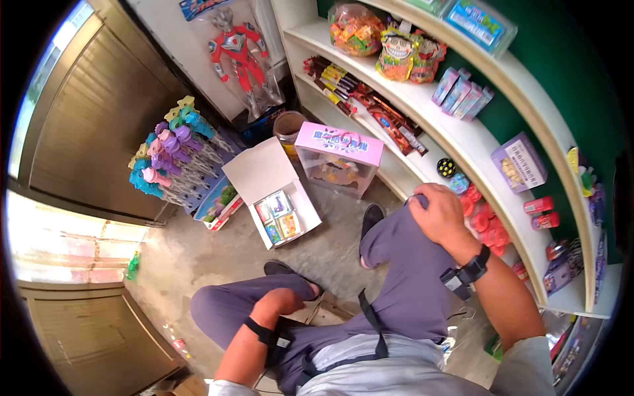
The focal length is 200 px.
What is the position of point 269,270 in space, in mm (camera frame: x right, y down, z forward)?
(-215, 288, 826)

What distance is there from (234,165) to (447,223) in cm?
73.9

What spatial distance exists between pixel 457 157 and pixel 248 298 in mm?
619

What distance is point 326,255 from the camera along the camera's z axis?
0.855 metres

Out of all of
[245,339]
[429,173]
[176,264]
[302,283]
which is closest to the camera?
[245,339]

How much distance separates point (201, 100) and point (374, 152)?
0.685 meters

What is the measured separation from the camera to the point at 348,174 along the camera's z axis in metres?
0.765

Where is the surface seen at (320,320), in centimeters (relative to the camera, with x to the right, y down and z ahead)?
(0.5, 33.8, 52.3)

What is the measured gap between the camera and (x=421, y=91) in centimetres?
38.3

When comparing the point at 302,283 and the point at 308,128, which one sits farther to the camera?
the point at 302,283

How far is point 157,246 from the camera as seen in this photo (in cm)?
93.6

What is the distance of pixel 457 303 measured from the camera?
75.5cm

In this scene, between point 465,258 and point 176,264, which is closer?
point 465,258

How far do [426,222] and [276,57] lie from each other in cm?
77.1

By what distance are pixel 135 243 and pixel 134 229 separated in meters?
0.104

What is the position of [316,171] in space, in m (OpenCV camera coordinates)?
(-0.013, -0.133, 0.841)

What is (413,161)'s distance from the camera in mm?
575

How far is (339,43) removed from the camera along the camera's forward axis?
1.162 ft

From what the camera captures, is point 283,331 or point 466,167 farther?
point 283,331

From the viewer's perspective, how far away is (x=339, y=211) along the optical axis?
2.897 ft

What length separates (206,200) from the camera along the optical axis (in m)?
0.761

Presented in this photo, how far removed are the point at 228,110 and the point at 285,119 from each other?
259mm

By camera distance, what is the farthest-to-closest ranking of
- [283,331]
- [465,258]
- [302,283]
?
1. [302,283]
2. [283,331]
3. [465,258]
